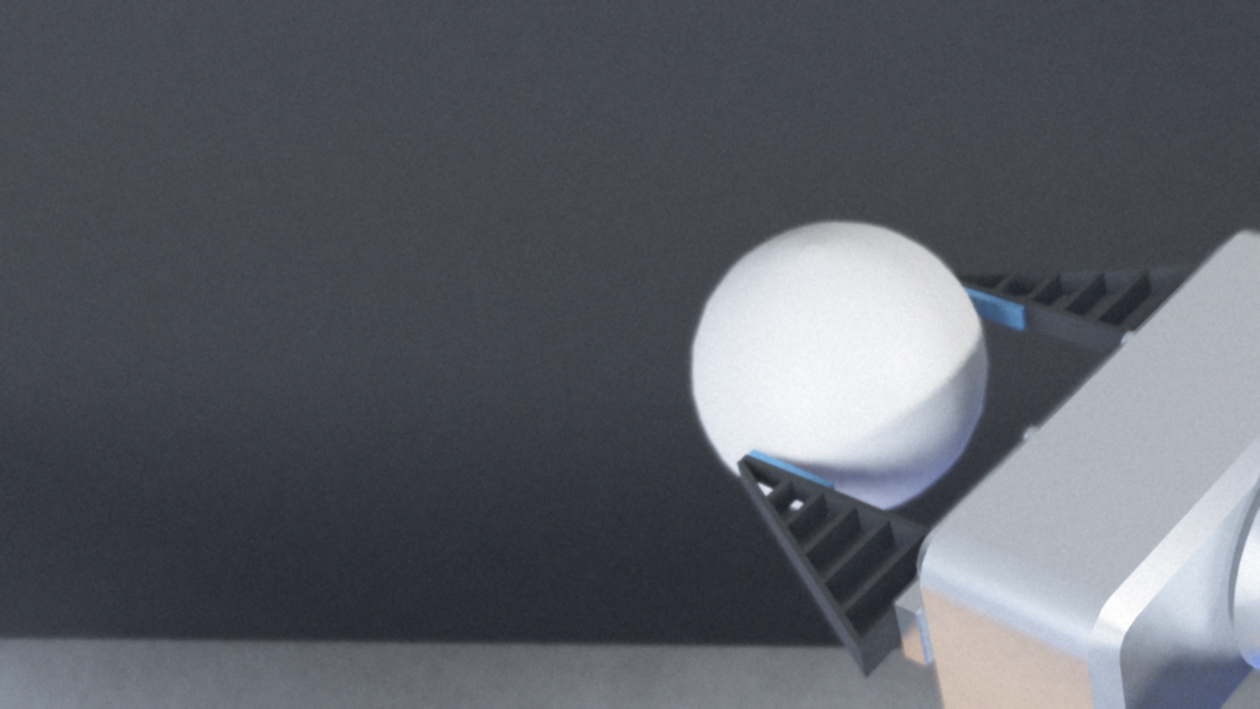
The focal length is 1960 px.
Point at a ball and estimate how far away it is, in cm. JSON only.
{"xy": [843, 360], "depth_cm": 41.4}
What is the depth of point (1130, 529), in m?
0.35
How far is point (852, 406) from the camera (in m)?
0.41
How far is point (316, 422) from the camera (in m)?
1.04
